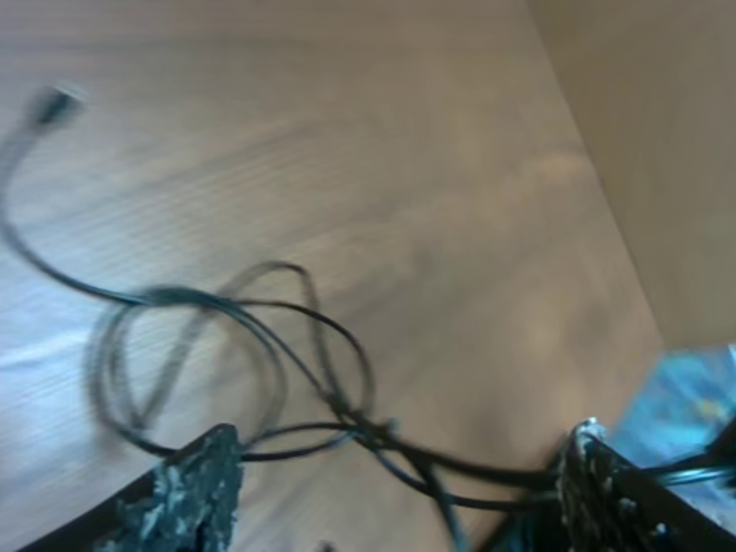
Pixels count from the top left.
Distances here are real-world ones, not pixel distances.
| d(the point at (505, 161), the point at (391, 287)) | 316 millimeters |
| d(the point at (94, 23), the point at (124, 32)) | 22 millimeters |
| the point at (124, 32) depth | 434 millimeters |
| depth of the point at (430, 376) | 542 millimeters |
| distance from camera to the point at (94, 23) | 420 millimeters |
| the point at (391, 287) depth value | 541 millimeters |
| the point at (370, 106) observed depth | 588 millimeters |
